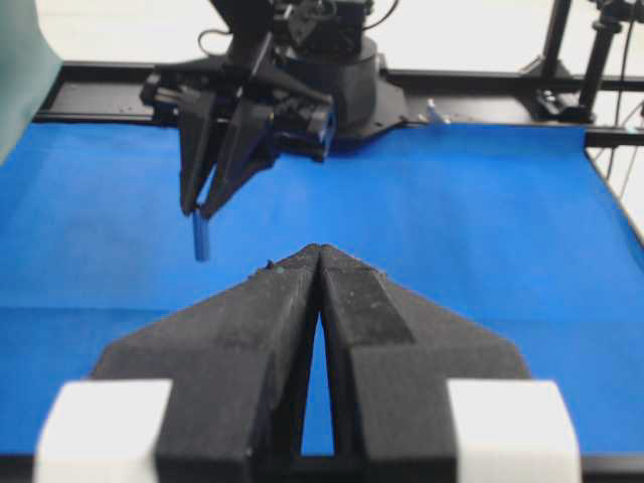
What's the distance to the point at (625, 272) from the camera position?

57.1 centimeters

At what distance from the camera does the point at (244, 106) appear?

40.7 centimeters

Checking: how far is the point at (456, 278) from my camera right now?

55.7 centimeters

